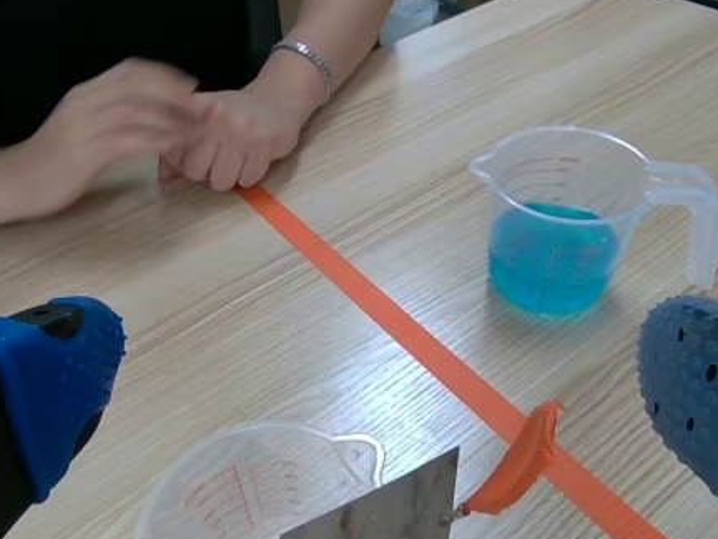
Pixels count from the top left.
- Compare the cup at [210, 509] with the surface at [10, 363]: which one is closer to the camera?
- The surface at [10, 363].
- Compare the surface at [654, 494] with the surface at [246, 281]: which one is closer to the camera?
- The surface at [654, 494].
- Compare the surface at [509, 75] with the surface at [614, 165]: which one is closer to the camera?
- The surface at [614, 165].
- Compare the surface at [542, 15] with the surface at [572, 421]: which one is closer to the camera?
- The surface at [572, 421].
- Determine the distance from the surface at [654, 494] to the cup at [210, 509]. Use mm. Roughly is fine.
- Around 217mm, point to point.
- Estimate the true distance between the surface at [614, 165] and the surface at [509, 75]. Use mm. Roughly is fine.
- Close to 258mm.
